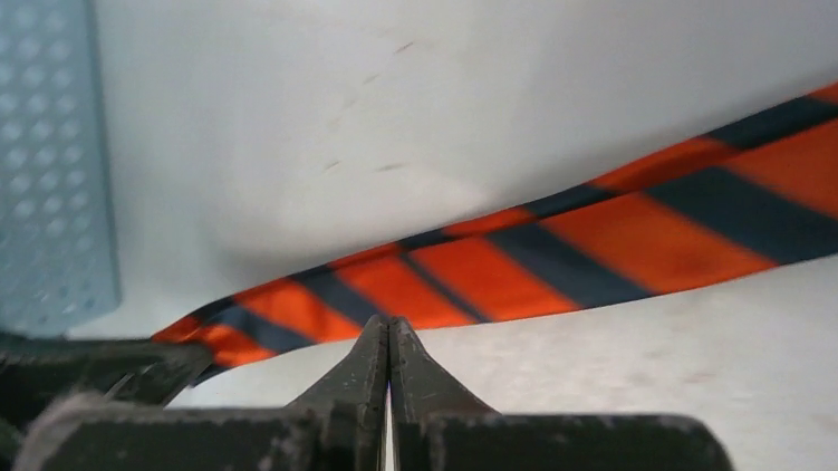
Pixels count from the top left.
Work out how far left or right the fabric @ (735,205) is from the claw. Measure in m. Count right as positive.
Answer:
+0.104
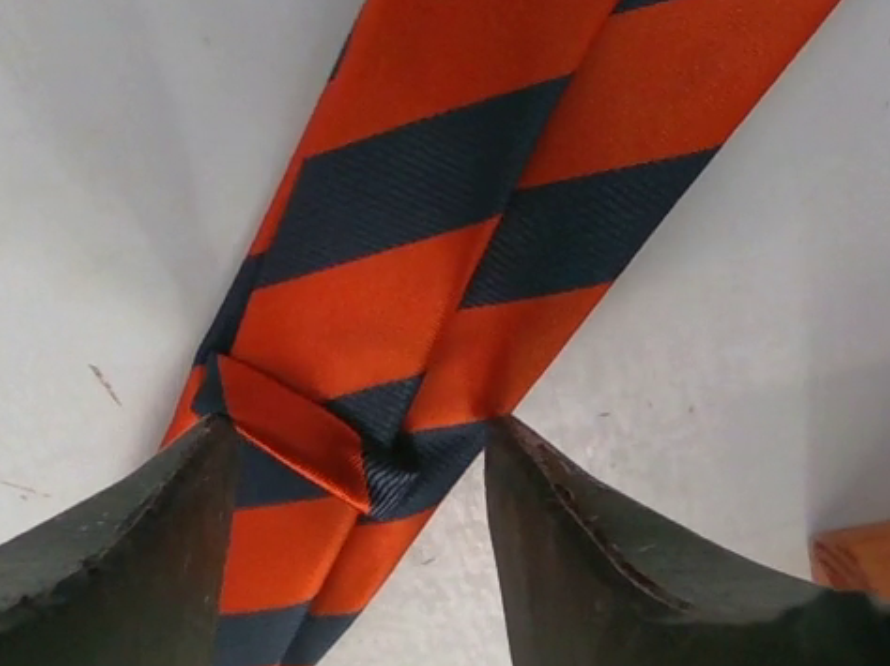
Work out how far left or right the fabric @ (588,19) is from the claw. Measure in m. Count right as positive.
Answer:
+0.034
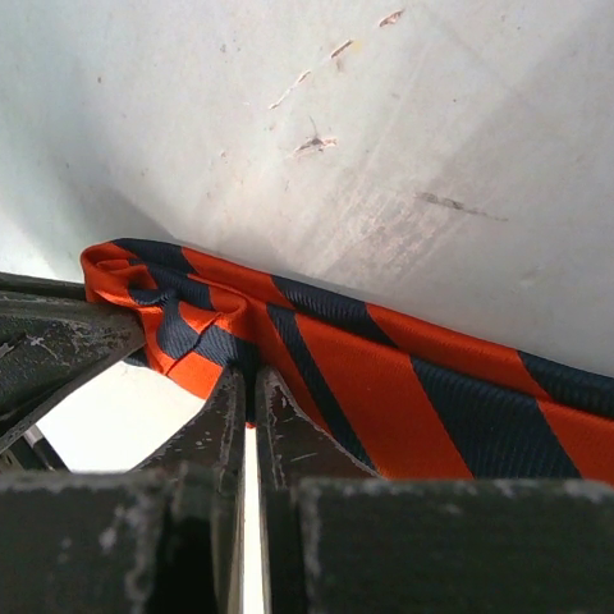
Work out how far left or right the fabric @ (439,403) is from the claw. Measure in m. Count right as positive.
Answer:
+0.038
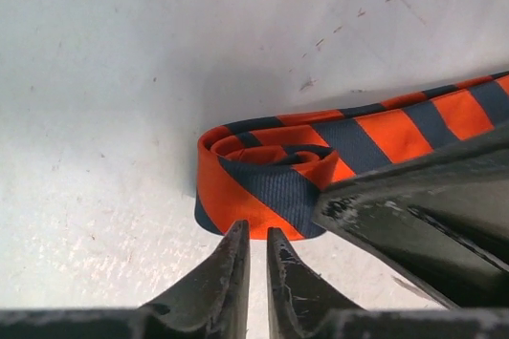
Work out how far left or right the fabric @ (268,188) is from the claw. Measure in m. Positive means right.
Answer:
+0.005
